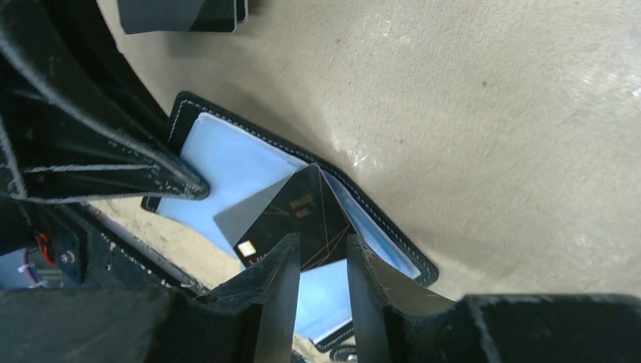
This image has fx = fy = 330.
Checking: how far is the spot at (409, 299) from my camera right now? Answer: 7.5 centimeters.
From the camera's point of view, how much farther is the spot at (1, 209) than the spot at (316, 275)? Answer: 13.8 centimeters.
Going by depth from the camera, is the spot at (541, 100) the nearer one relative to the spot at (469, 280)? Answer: Yes.
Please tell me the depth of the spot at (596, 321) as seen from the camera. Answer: 3.2 centimeters.
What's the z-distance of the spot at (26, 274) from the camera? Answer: 41.7 centimeters.
